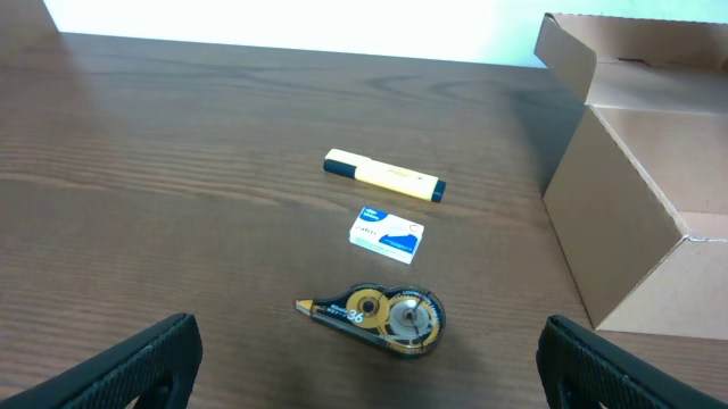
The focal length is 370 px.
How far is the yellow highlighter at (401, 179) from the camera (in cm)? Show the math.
Physical size: about 11.4 cm
Endpoints: (326, 158), (443, 192)
Size in pixels = sqrt((443 - 326)^2 + (192 - 158)^2) = 122 px
Depth = focal length * physical size / size in pixels = 370 * 11.4 / 122 = 34.6 cm
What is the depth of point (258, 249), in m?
0.290
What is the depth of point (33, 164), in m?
0.353
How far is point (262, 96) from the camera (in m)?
0.470
